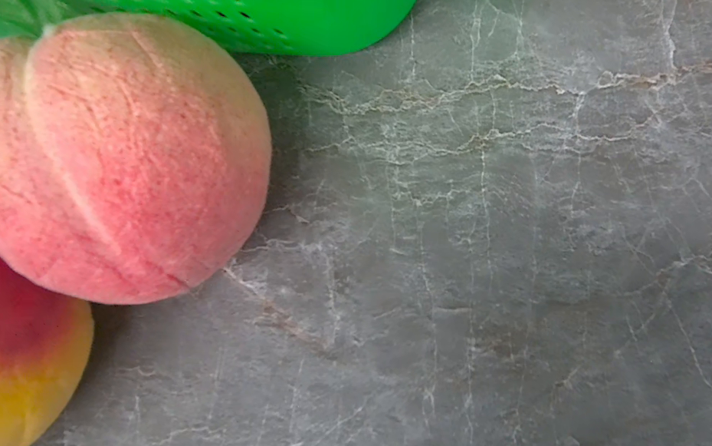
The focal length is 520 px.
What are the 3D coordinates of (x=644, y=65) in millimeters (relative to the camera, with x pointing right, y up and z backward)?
(100, 52, -162)

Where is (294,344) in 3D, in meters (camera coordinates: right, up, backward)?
(-0.017, -0.036, -0.180)

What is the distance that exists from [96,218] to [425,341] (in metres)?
0.093

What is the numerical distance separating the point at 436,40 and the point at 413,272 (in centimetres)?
8.0

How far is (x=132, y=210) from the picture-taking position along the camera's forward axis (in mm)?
141

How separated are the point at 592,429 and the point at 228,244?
0.118 m

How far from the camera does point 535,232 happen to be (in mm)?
162

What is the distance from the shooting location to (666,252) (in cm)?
14.7

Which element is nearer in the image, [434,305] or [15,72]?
[15,72]

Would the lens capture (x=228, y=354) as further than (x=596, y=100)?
Yes

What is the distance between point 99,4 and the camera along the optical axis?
6.19 inches

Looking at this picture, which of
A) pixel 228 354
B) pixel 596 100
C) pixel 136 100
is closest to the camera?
pixel 136 100

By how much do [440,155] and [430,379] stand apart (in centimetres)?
6.9

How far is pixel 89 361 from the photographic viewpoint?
0.201 meters

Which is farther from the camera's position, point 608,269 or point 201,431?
point 201,431

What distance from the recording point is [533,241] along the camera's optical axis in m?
0.162

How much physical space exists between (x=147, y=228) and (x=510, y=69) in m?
0.121

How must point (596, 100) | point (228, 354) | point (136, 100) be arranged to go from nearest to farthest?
point (136, 100)
point (596, 100)
point (228, 354)

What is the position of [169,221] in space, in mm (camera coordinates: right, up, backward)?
(-44, 1, -145)

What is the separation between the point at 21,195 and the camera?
14.1cm

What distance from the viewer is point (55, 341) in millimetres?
168

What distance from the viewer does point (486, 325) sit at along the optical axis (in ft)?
0.528

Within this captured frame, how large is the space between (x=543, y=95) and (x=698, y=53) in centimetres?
5.6
